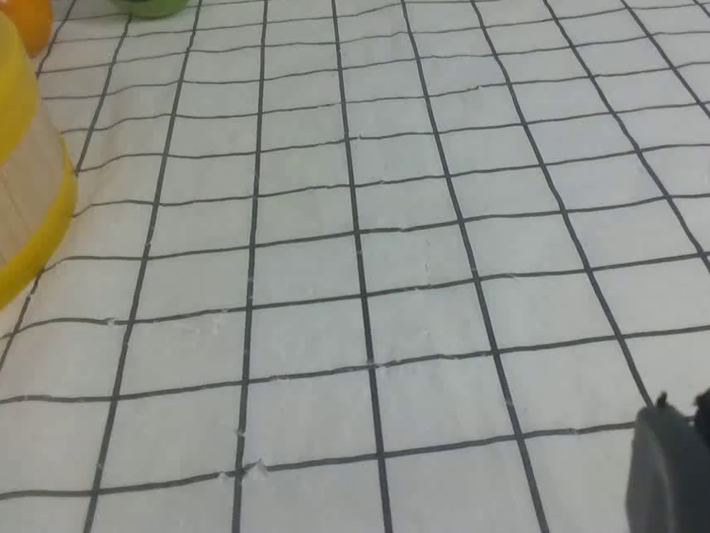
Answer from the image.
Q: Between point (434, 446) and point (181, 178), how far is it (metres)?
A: About 0.210 metres, straight-line.
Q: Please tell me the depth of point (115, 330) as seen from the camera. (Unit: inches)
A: Its depth is about 12.4 inches.
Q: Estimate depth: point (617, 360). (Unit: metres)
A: That's 0.276 metres.
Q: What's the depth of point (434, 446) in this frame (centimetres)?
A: About 25.7 centimetres.
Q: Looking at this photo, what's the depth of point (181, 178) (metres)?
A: I'd say 0.393 metres.
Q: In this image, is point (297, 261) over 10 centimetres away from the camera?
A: yes
